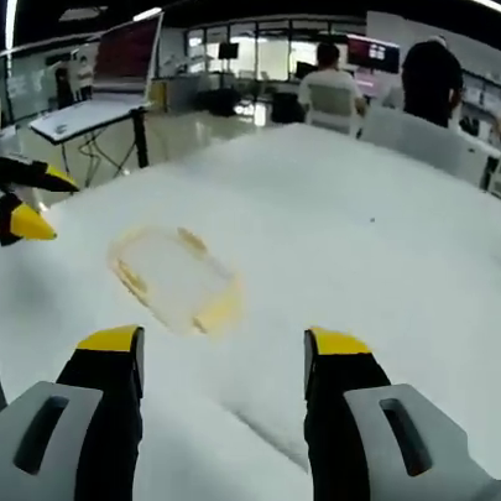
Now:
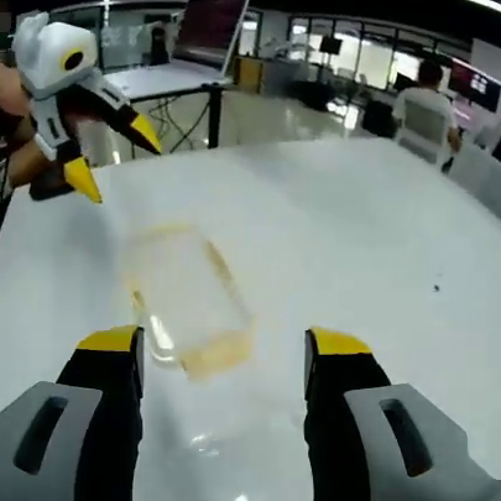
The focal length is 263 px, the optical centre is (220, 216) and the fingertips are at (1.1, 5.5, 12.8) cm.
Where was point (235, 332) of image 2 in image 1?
[225, 291]
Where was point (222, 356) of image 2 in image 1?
[221, 309]
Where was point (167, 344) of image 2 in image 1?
[174, 314]
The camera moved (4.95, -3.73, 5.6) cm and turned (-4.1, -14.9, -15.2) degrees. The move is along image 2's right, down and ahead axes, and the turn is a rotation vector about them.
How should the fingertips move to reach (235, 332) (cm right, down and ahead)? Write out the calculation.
In image 1: (225, 291)
Lens distortion: too large to triangulate
Depth by eye ≈ 23.7 cm
Right of the camera ≈ 1.5 cm
Down from the camera ≈ 11.3 cm
Offset = (right, down, depth) − fingertips = (1.5, 11.3, 23.7) − (1.1, 5.5, 12.8) = (0.4, 5.8, 10.9) cm
Between the fingers? no
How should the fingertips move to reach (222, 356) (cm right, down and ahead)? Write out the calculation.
In image 1: (221, 309)
Lens distortion: too large to triangulate
Depth by eye ≈ 21.2 cm
Right of the camera ≈ 0.2 cm
Down from the camera ≈ 12.6 cm
Offset = (right, down, depth) − fingertips = (0.2, 12.6, 21.2) − (1.1, 5.5, 12.8) = (-0.9, 7.1, 8.4) cm
Between the fingers? no
